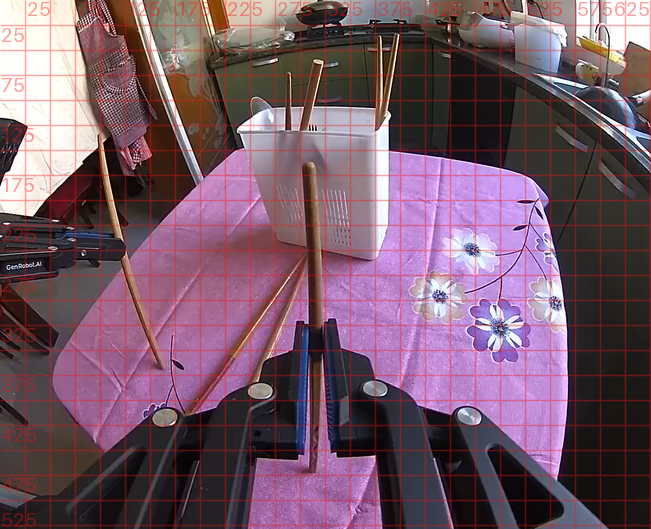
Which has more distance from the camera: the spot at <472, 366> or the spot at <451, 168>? The spot at <451, 168> is further away.
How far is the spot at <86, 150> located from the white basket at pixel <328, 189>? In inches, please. It comes to 49.6 in.
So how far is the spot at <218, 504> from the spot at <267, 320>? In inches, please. Around 10.8 in.
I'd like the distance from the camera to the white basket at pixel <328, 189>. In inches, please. Around 11.4 in.
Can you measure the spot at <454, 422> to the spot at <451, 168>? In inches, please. I'd say 18.7 in.
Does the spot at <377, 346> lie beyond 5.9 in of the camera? yes
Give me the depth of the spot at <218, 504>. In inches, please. Roughly 1.7 in.
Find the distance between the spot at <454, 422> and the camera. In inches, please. Looks like 2.7 in.
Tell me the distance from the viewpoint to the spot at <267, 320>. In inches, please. I'd estimate 12.3 in.
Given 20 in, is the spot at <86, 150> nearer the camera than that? no
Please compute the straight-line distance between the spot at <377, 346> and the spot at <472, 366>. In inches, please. Around 3.7 in, point to point.
